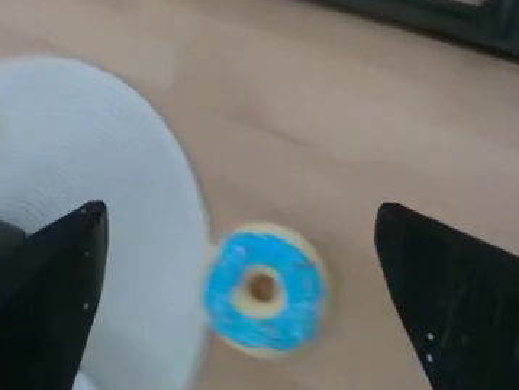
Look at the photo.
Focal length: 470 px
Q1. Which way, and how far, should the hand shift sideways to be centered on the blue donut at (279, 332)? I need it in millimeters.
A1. 39 mm to the right.

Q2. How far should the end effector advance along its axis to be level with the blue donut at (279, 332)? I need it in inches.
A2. Approx. 5.1 in.

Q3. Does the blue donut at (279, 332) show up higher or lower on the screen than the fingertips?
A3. Lower.

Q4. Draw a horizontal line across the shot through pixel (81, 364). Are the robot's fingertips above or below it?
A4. Above.

